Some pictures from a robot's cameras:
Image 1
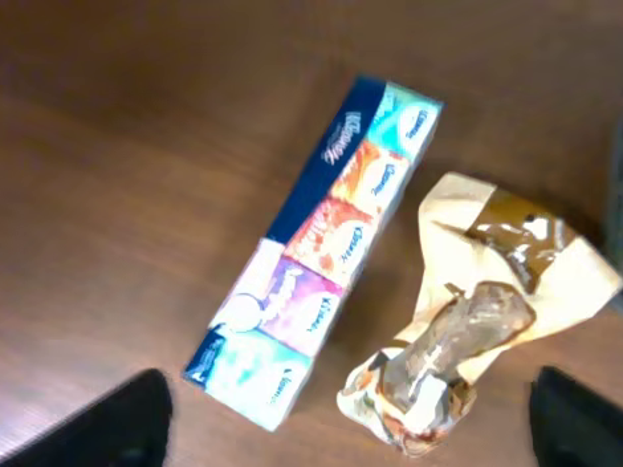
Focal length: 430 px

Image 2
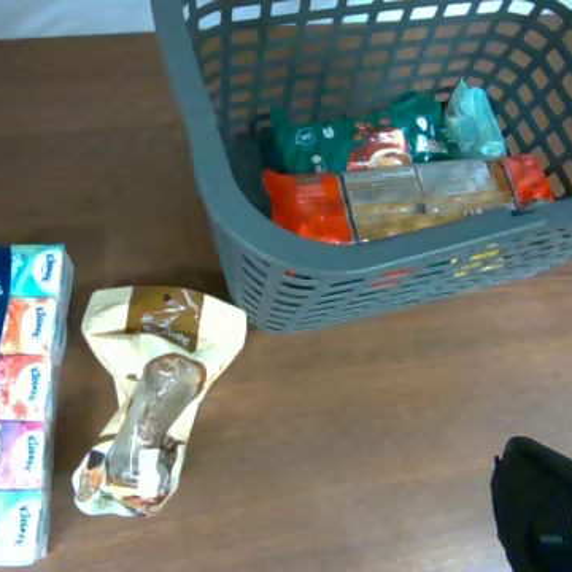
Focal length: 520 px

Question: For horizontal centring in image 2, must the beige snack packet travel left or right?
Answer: right

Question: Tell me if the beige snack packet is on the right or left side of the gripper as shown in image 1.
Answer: right

